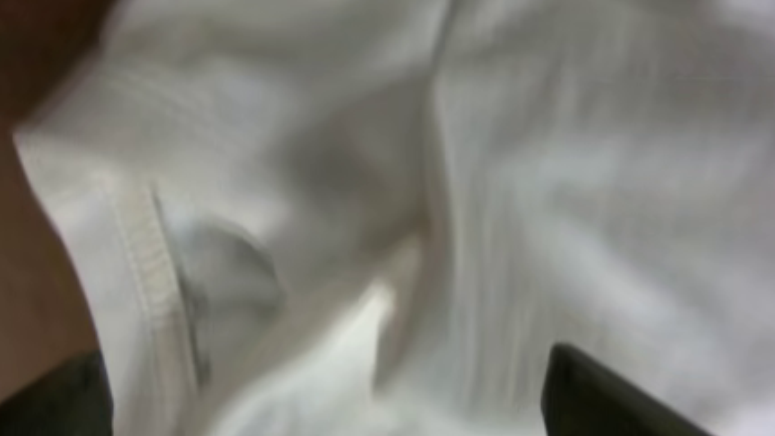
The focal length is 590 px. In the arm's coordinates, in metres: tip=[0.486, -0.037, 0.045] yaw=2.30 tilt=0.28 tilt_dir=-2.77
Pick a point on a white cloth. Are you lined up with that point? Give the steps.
White cloth: pixel (483, 69)
Where the gripper would land: (311, 280)
Offset right in the picture ≈ 0.038 m
Offset up in the picture ≈ 0.049 m
Picture right, in the arm's axes = (cos(yaw), sin(yaw)) = (cos(2.30), sin(2.30)) = (-0.666, 0.746)
Picture up, in the arm's axes = (-sin(yaw), cos(yaw)) = (-0.746, -0.666)
Move = offset right × picture right + offset up × picture up = 0.038 × (-0.666, 0.746) + 0.049 × (-0.746, -0.666) = (-0.062, -0.004) m
Target = tip + move = (0.486, -0.037) + (-0.062, -0.004) = (0.424, -0.041) m
Length of the move = √((-0.062)² + (-0.004)²) = 0.062 m
Lined up (within 0.02 m)? 0.062 ≥ 0.02, so no
